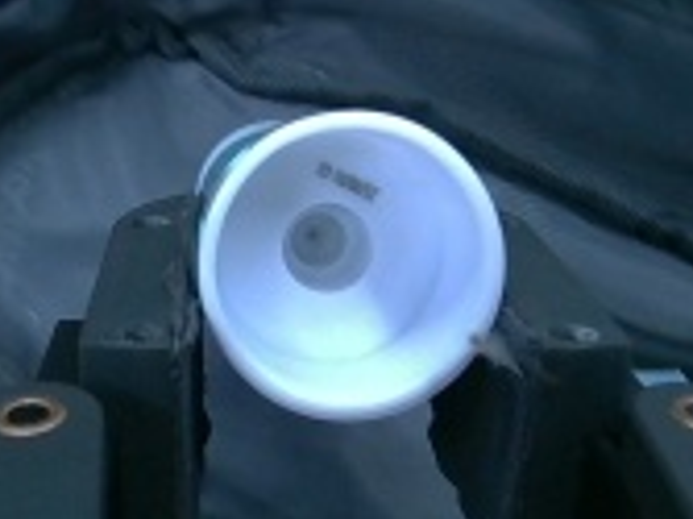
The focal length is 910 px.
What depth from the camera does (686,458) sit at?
6.9 centimetres

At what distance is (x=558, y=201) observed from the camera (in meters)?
0.171

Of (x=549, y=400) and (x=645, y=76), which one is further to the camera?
(x=645, y=76)

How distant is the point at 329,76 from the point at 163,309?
0.390 feet

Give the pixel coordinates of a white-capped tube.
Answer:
(350,259)

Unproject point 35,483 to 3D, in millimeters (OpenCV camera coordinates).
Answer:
(-22, 16, 61)

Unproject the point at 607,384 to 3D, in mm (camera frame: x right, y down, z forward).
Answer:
(21, 10, 77)

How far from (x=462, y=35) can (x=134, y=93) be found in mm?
70

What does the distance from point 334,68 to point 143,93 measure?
0.041 meters

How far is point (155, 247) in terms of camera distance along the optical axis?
0.092 metres

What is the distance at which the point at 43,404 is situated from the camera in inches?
2.76

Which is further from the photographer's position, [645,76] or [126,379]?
[645,76]

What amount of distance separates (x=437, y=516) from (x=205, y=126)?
0.303 feet

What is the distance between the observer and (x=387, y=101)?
0.599ft

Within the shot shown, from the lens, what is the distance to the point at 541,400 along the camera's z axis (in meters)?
0.077

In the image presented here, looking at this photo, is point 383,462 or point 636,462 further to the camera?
point 383,462

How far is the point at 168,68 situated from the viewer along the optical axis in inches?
7.66

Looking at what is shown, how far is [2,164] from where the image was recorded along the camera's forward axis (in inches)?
6.76
